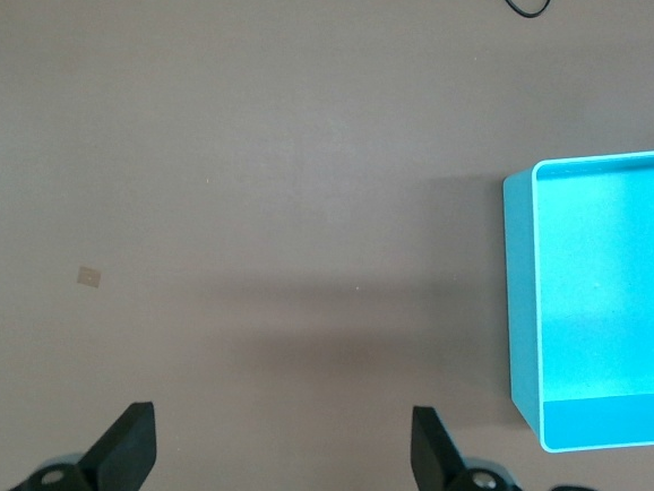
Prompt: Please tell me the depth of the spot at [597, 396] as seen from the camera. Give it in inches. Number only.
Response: 22.5

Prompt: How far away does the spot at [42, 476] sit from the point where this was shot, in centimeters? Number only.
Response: 10.2

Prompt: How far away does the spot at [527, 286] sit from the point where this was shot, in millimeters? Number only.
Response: 490

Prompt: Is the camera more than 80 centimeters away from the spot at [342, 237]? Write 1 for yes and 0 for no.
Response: 0

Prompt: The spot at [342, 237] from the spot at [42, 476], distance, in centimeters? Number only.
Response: 47.4

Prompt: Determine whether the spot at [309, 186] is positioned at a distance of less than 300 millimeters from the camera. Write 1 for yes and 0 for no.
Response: 0

